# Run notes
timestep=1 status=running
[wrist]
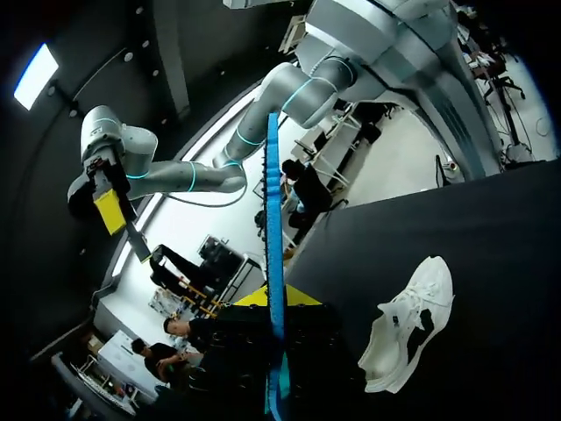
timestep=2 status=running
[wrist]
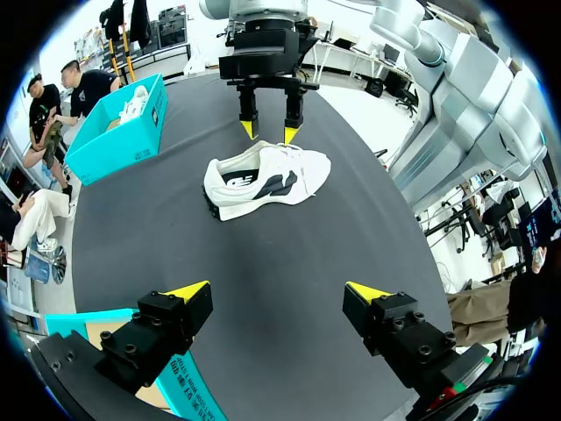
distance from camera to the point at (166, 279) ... 1 ft
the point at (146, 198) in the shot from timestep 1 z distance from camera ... 8 ft
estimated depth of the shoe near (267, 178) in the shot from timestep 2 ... 1 ft
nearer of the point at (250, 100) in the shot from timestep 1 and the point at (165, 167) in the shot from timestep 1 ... the point at (165, 167) in the shot from timestep 1
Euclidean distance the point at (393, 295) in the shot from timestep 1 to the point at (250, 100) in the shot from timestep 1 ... 13 ft
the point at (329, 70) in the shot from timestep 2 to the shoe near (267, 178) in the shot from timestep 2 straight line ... 13 ft
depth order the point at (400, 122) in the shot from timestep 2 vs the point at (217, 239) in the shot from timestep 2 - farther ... the point at (400, 122) in the shot from timestep 2
